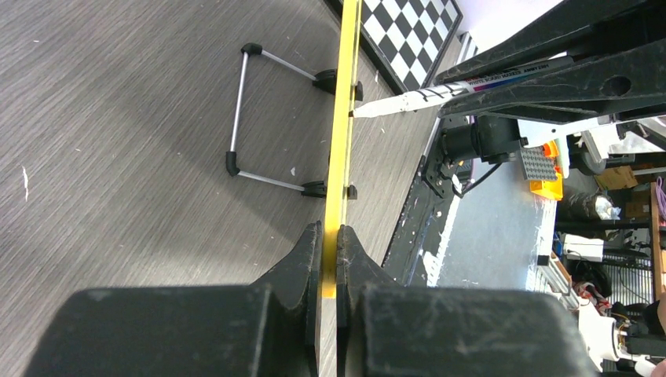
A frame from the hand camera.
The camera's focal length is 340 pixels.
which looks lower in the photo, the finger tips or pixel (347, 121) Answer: the finger tips
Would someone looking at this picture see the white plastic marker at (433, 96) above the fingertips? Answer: yes
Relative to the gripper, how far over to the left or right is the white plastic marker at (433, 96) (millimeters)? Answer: 56mm right
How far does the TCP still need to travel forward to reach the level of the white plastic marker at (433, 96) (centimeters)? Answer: 7.1cm
